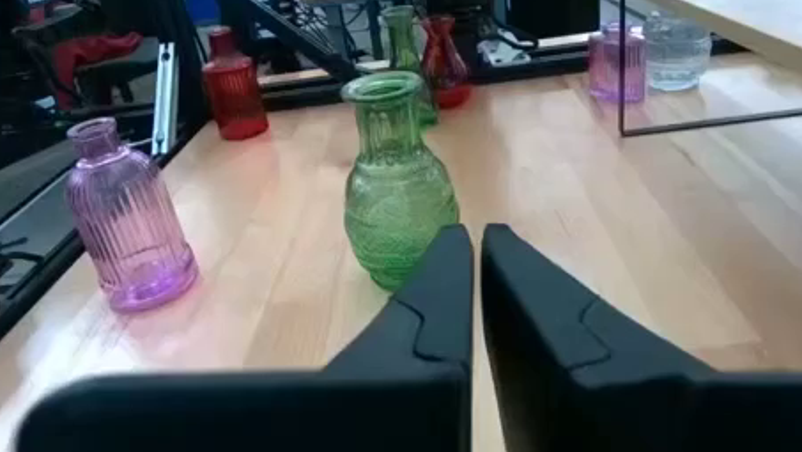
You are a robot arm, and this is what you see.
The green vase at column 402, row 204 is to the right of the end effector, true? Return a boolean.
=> False
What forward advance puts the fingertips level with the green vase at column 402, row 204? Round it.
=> About 20 centimetres.
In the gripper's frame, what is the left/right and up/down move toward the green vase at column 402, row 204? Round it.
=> Left 2 centimetres and down 8 centimetres.
